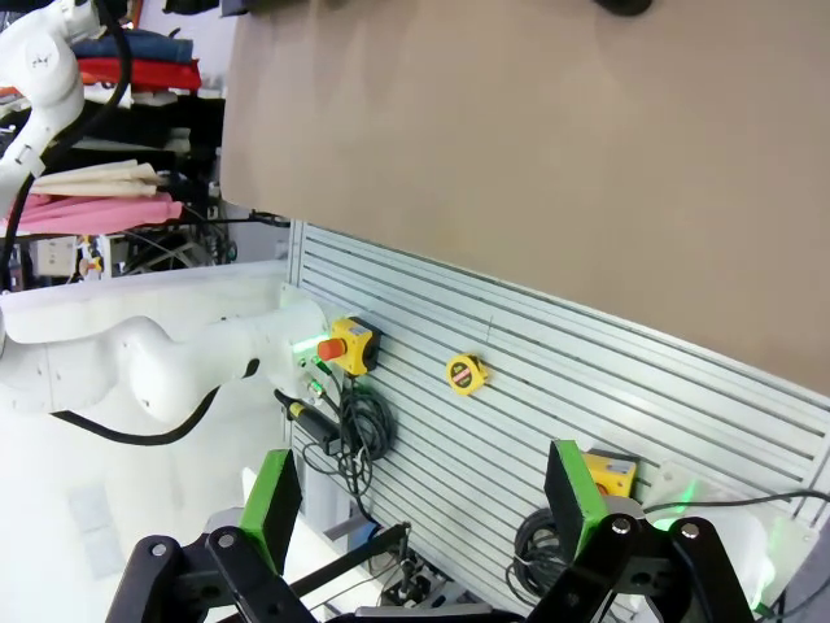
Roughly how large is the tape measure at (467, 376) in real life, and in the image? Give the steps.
True size ≈ 5.6 cm
Endpoints: (455, 357), (476, 389)
Apparent size = √((476 − 455)² + (389 − 357)²) = 38 px
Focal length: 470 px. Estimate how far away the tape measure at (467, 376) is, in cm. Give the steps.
Depth = focal length × true size / apparent size = 470 × 5.6 / 38 = 69.3 cm
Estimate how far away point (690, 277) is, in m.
0.349
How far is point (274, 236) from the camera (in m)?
2.447
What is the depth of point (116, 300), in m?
1.560
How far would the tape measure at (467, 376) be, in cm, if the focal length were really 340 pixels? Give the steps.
Depth = focal length × true size / apparent size = 340 × 5.6 / 38 = 50.1 cm
